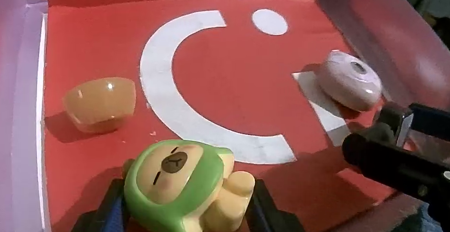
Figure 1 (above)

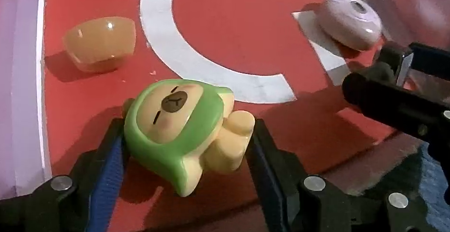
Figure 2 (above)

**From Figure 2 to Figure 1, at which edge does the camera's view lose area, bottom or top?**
bottom

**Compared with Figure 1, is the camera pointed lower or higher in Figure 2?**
lower

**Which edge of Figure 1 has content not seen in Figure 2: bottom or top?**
top

